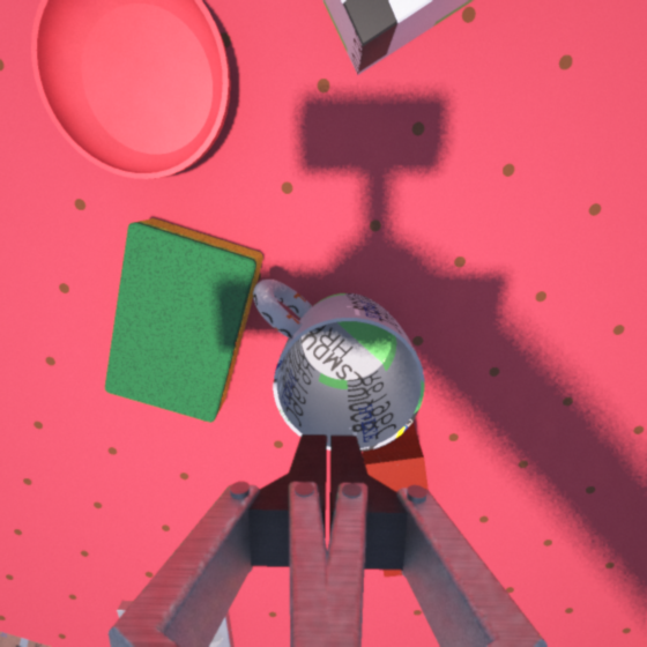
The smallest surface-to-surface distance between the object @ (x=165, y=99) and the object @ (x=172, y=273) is 0.02 meters.
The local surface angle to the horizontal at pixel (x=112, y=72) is 0°.
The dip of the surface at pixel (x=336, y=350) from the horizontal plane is 0°.
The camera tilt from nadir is 20°.
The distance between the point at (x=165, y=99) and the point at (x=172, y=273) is 0.09 meters.
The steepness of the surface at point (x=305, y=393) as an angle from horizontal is 84°.
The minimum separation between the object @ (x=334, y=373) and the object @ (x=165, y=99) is 0.07 meters.
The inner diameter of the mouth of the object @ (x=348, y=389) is 0.07 meters.
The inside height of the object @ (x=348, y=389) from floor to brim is 0.06 meters.
